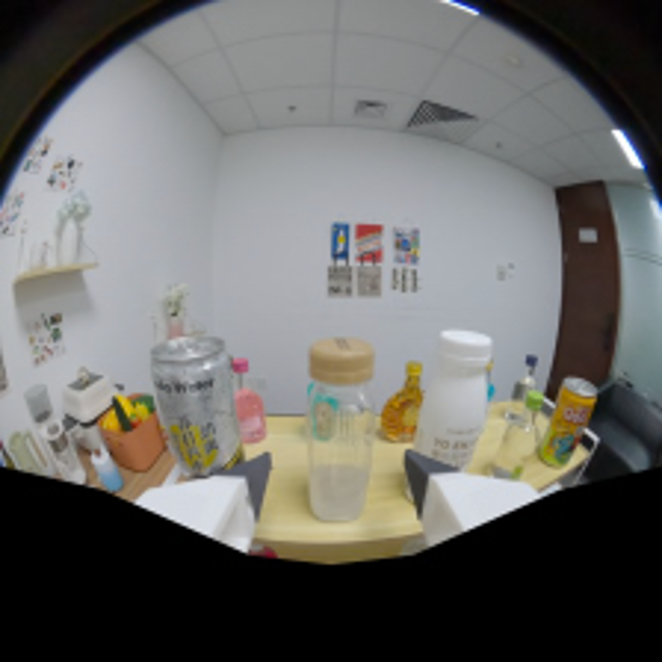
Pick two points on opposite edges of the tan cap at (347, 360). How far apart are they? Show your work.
Real span: about 3.4 cm
Opposite edges: (311, 360), (373, 360)
Span in pixels = 373 - 311 = 62 px
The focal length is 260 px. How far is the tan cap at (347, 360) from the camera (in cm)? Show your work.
Distance = focal length * real span / span in pixels = 260 * 3.4 / 62 = 14.3 cm
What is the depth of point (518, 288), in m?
1.98
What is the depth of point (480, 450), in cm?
24.0
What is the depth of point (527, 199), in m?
1.78
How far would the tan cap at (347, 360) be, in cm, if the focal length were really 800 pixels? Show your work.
Distance = focal length * real span / span in pixels = 800 * 3.4 / 62 = 43.9 cm
